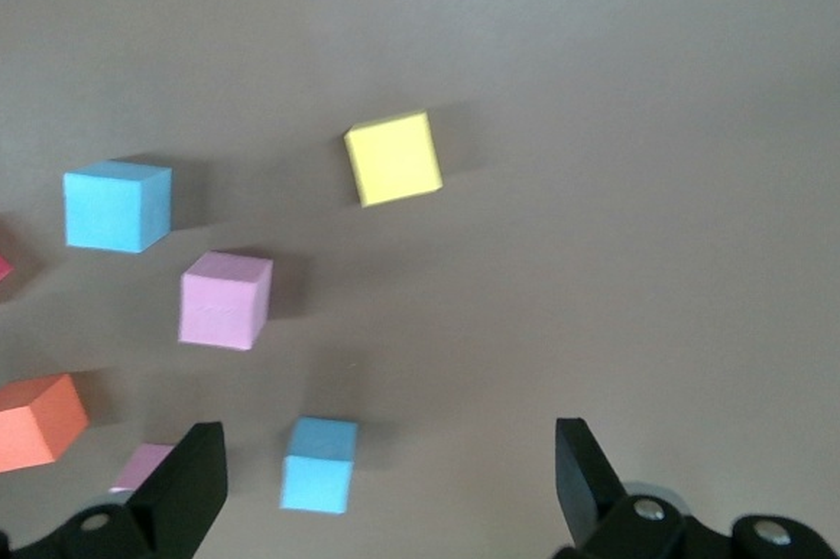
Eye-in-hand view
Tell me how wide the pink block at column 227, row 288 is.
7.4 cm.
